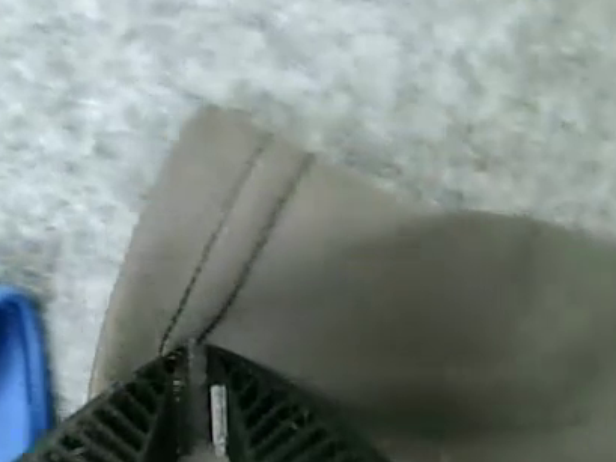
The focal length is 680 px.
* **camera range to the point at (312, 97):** 11 cm
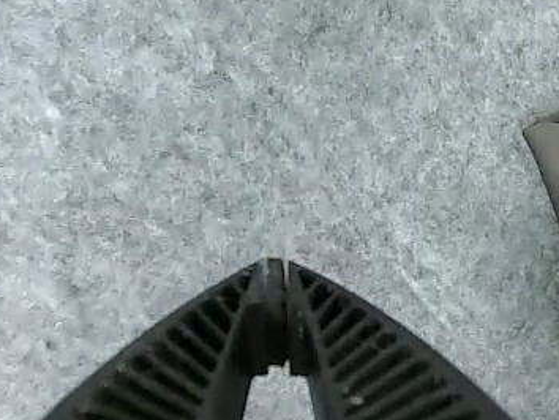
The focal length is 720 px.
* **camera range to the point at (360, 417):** 9 cm
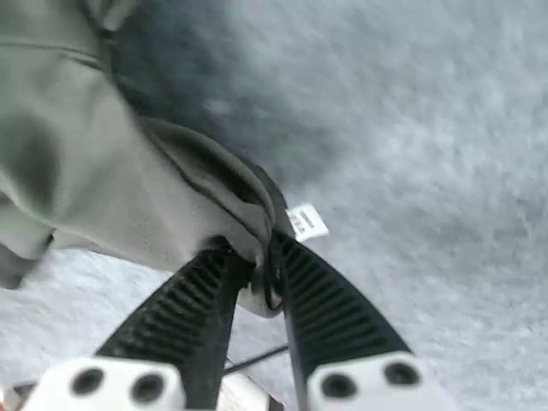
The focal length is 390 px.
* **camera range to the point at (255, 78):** 16 cm
